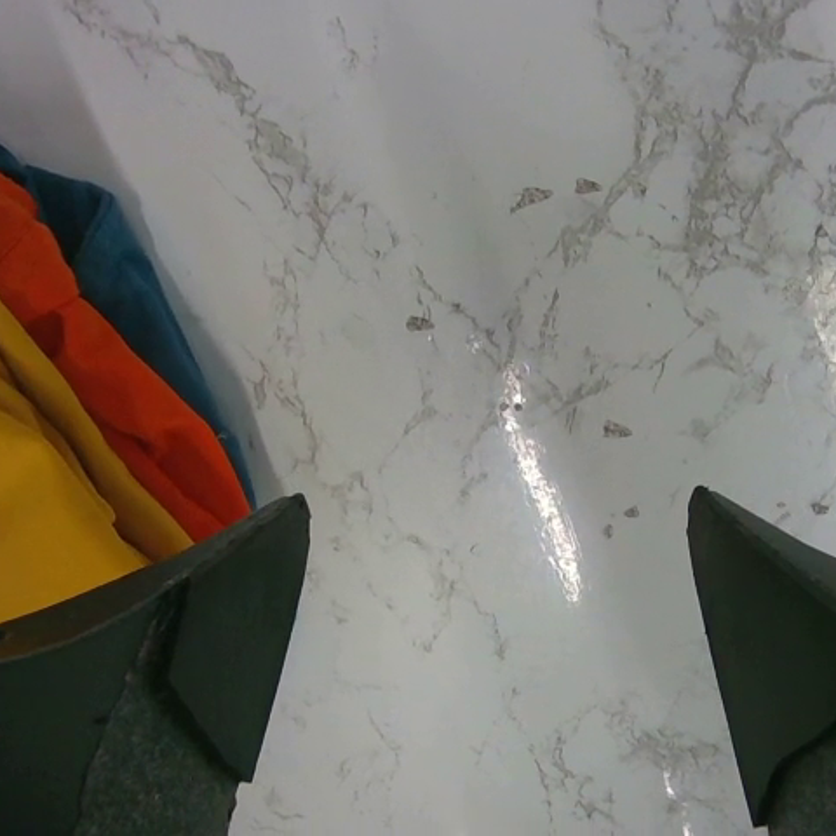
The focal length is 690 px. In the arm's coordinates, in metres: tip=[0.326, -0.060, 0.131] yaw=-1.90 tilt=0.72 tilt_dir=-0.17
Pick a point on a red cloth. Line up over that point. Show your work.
Red cloth: at (166, 444)
Going straight down, the gripper lands at: (542, 418)
Offset right in the picture ~ -0.131 m
Offset up in the picture ~ -0.004 m
Picture right, in the arm's axes = (cos(yaw), sin(yaw)) = (cos(-1.90), sin(-1.90)) = (-0.323, -0.946)
Picture up, in the arm's axes = (-sin(yaw), cos(yaw)) = (0.946, -0.323)
Move = offset right * picture right + offset up * picture up = -0.131 * (-0.323, -0.946) + (-0.004) * (0.946, -0.323) = (0.039, 0.125) m
Target = tip + move = (0.326, -0.060) + (0.039, 0.125) = (0.365, 0.065) m
Length of the move = sqrt(0.039**2 + 0.125**2) = 0.131 m
Already lined up (within 0.02 m)? 0.131 >= 0.02, so no
